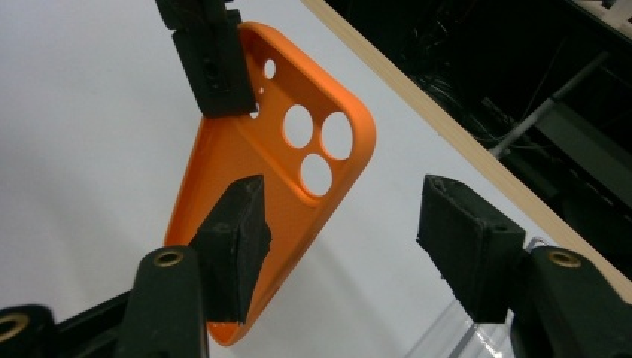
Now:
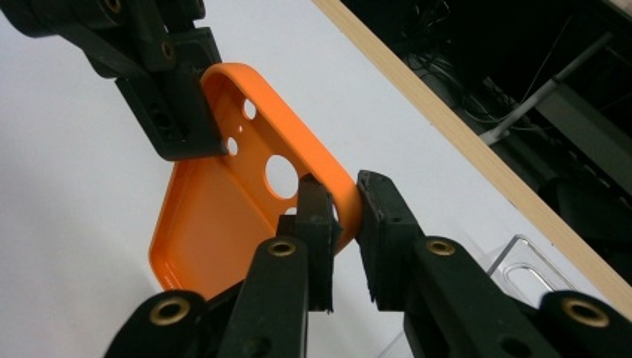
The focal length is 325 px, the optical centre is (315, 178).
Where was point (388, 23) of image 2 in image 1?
[388, 45]
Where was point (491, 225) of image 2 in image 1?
hidden
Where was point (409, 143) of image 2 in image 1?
[419, 153]
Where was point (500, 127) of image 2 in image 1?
[500, 145]
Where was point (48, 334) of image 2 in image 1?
hidden
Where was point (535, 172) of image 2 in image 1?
[538, 189]
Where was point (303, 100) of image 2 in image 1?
hidden
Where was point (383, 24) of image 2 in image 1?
[384, 46]
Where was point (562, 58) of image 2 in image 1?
[559, 78]
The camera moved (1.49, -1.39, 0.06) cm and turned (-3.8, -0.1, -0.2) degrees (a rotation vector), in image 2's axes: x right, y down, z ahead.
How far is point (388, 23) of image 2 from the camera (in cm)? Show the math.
Match in image 1: (388, 45)
Lens distortion: small
With the camera's turn undone = (388, 45) rotated by (3.8, 0.1, 0.2) degrees = (391, 19)
Disparity in y = 19 - 23 = -4 px, too small to triangulate
Estimated depth: about 153.6 cm
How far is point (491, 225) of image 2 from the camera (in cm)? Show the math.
Match in image 1: hidden, so can't triangulate
Estimated depth: about 36.1 cm
